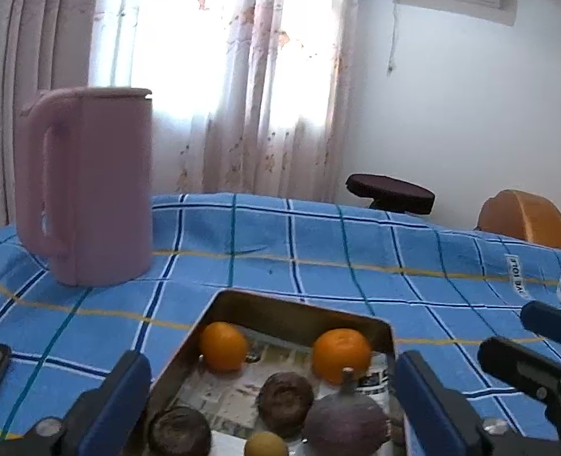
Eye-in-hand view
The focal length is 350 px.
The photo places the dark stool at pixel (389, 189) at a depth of 212 cm.
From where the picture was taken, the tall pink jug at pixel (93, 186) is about 31 cm away.
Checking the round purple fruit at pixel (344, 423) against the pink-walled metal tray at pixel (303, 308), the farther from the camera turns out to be the pink-walled metal tray.
